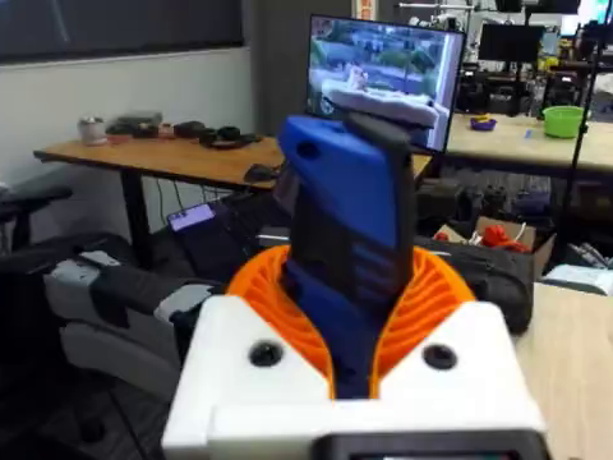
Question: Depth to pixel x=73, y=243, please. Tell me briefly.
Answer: Roughly 1.87 metres.

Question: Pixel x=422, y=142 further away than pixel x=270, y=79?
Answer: No

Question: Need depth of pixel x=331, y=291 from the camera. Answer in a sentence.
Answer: Its depth is about 0.16 metres.

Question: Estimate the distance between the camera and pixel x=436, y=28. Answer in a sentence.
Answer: Its depth is about 1.32 metres.

